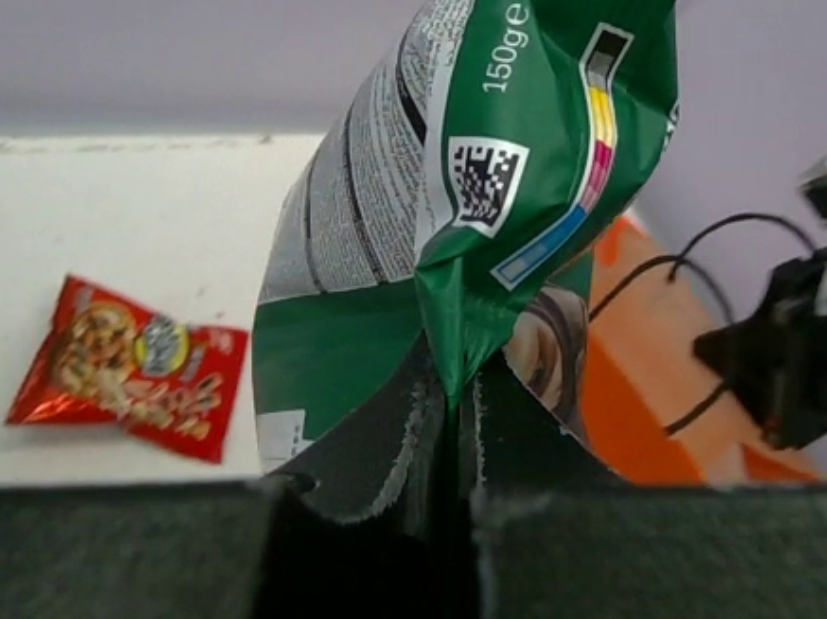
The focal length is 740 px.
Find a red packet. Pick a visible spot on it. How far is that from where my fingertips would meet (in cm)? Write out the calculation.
Where the fingertips would meet: at (465, 329), depth ≈ 14.8 cm
Red packet: at (122, 362), depth ≈ 52.6 cm
Ahead = object depth − fingertip depth = 52.6 − 14.8 = 37.8 cm
Right of the fingertips ≈ -26.8 cm
Down from the fingertips ≈ 8.7 cm
Distance = √(ahead² + right² + down²) = √(37.8² + (-26.8)² + 8.7²) = 47.1 cm
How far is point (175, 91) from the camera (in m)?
0.714
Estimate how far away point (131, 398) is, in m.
0.514
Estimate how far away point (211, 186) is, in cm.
70.3
